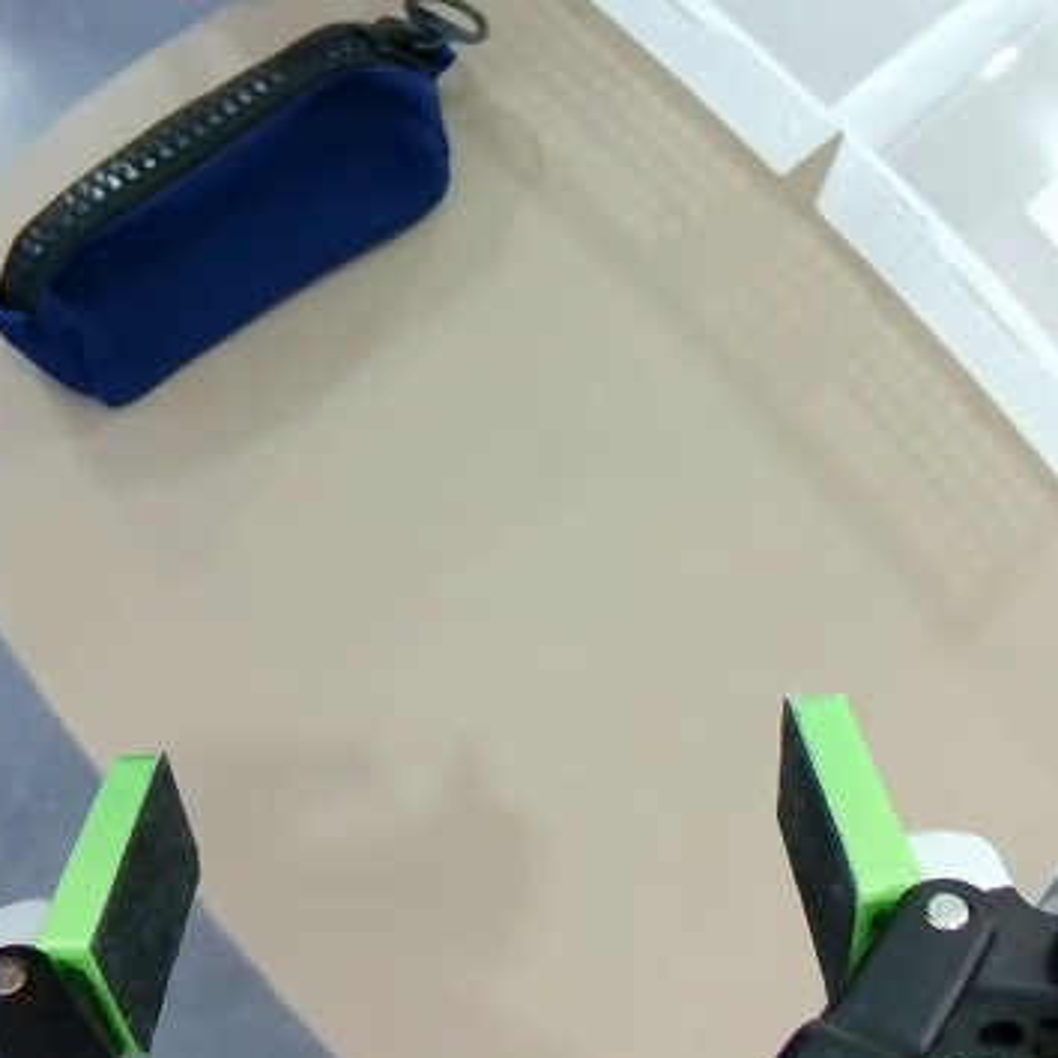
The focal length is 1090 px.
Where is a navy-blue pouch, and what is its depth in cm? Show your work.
Pixel: (285, 174)
Edges: (14, 344), (439, 77)
Size in pixels = √((439 - 14)² + (344 - 77)²) = 502 px
True size ≈ 21.2 cm
Distance from the camera = focal length × true size / size in pixels = 1090 × 21.2 / 502 = 46.0 cm
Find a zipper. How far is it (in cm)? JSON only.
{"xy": [225, 115], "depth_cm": 40.8}
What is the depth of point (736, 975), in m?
0.409
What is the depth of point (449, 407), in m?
0.477
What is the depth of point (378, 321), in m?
0.488
